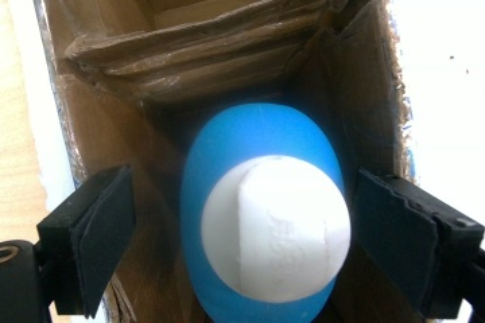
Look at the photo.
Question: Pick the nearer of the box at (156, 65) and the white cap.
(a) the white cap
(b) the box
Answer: a

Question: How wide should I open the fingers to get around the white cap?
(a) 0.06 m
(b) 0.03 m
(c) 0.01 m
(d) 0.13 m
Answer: b

